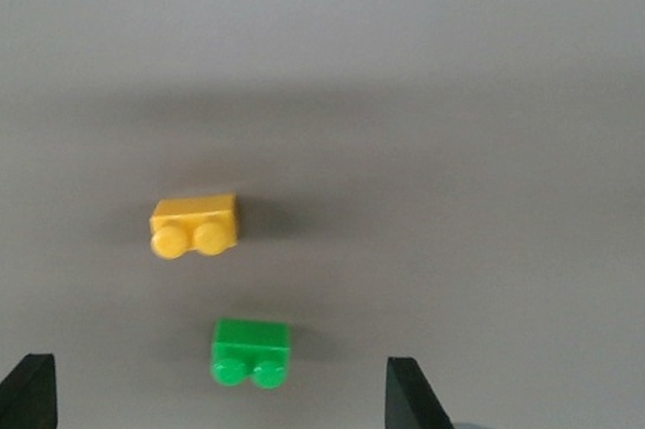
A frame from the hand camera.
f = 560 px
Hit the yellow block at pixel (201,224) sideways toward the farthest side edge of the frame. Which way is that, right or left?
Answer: right
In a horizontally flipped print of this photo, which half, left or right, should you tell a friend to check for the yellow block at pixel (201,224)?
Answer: right
